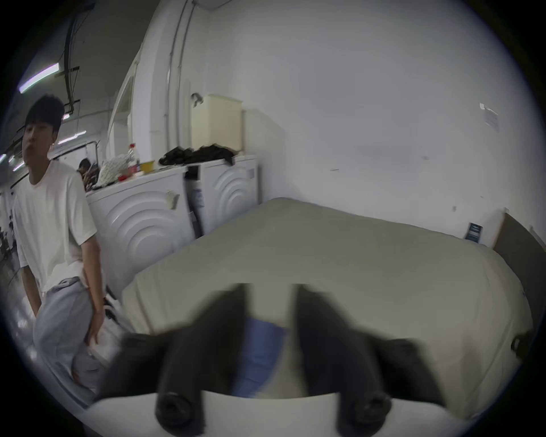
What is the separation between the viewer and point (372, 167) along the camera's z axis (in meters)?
0.925

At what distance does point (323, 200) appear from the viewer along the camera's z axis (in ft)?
3.951

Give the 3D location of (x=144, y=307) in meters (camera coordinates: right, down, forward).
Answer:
(-0.408, 0.281, 0.353)

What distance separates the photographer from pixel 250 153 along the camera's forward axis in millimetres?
1393

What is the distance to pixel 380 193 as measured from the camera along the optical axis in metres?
0.950

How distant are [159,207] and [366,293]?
91.5 centimetres

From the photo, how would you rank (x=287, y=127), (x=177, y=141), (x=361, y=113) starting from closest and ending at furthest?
(x=361, y=113) < (x=287, y=127) < (x=177, y=141)

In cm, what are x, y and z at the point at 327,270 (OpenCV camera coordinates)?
(19.6, 18.4, 54.2)

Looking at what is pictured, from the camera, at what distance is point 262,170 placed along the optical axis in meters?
1.402

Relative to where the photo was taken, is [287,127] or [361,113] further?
[287,127]

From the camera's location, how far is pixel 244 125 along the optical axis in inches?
51.82

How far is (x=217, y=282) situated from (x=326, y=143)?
1084 millimetres

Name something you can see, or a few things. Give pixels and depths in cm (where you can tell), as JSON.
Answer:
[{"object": "person", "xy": [56, 235]}, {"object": "blue folded shirt", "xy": [262, 352], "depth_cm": 28.4}]

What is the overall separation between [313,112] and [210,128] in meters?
0.761

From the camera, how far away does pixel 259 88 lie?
109.3 cm

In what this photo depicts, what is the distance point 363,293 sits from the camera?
0.429 meters

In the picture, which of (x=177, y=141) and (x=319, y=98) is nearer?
(x=319, y=98)

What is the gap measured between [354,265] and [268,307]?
1.206 feet
